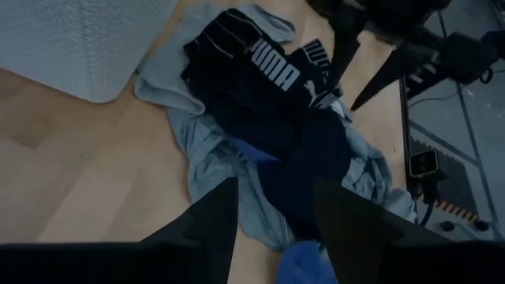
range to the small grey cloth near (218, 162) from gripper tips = 0.17 m
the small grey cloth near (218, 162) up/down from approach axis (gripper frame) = 0.05 m down
